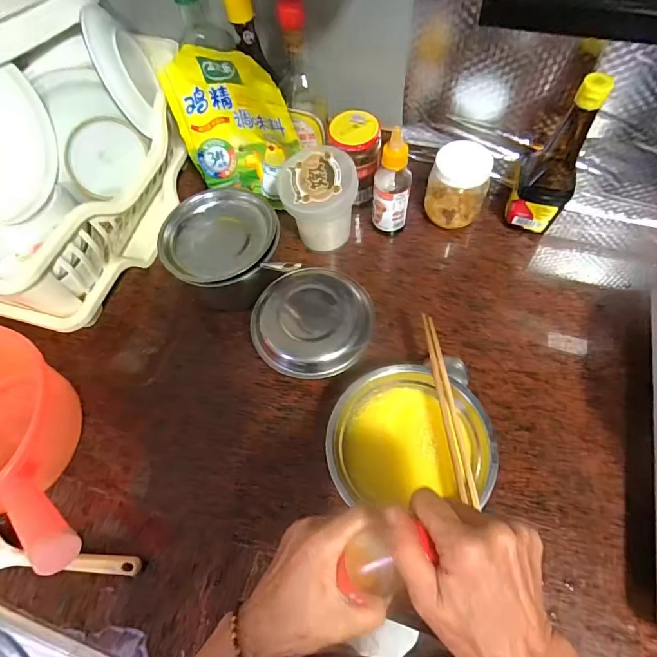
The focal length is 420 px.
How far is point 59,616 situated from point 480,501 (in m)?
0.46

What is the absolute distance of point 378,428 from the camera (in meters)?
0.48

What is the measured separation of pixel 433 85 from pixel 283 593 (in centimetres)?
73.3

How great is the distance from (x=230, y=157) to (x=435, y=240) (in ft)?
1.07

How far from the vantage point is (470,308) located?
1.889 ft

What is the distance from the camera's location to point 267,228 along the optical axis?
54.7 cm

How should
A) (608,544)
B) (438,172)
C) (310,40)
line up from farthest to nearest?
(438,172)
(310,40)
(608,544)

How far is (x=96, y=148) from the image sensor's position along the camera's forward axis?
0.52 metres

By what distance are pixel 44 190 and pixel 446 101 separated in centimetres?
57.4

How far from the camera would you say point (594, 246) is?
671mm

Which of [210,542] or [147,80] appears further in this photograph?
[147,80]

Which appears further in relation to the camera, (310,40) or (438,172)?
(438,172)

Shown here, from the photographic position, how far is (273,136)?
57.5 centimetres

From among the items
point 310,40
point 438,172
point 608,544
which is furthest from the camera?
point 438,172

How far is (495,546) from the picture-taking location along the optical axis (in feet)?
0.76

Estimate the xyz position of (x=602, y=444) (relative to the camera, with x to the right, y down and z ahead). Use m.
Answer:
(0.316, 0.134, 0.484)

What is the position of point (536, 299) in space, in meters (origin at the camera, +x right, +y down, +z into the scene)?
(0.281, -0.040, 0.567)

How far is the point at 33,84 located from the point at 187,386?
40.1cm

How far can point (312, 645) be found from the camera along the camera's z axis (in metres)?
0.28

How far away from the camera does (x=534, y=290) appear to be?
0.57m

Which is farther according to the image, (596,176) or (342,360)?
(596,176)

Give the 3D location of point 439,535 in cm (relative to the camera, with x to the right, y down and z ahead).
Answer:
(6.4, 11.9, 24.2)

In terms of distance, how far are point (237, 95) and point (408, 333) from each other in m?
0.39
